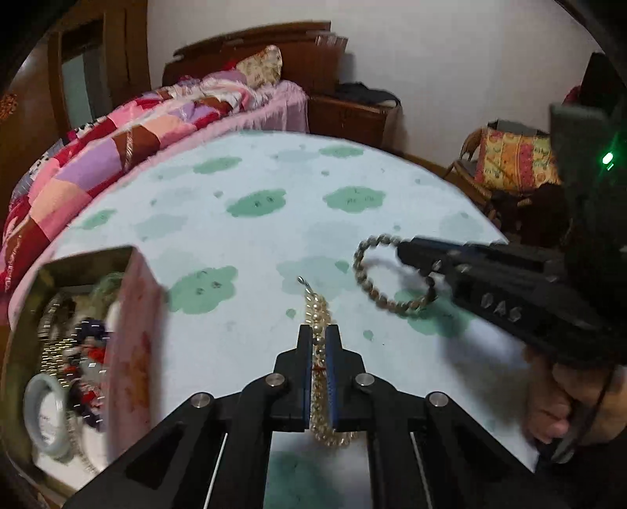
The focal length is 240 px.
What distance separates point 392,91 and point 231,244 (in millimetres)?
1811

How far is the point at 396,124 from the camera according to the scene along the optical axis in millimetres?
1477

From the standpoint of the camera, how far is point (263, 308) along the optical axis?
17.3 centimetres

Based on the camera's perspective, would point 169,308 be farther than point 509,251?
Yes

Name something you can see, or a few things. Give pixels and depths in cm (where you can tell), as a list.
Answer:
- open pink tin (133,336): 12.0 cm
- pale jade bangle (43,415)
- pearl bead strand (318,309)
- desk (254,164): 30.3 cm

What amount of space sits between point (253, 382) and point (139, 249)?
21.4cm

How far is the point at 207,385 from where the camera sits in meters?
0.132

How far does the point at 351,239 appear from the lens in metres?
0.223

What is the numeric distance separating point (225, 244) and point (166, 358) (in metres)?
0.115

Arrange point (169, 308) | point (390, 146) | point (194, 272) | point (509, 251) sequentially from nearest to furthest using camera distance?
point (509, 251) → point (169, 308) → point (194, 272) → point (390, 146)

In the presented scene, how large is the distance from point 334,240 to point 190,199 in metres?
0.182

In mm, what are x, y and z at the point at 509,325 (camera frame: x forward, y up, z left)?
(72, -22, -78)

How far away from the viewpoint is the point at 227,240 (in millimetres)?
217

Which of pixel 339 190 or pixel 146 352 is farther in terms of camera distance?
pixel 339 190

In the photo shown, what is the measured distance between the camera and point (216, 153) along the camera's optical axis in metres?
0.326

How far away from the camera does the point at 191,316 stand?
0.164 meters

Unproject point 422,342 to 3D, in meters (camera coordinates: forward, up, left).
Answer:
(0.158, -0.052, -0.077)

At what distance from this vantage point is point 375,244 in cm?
19.5
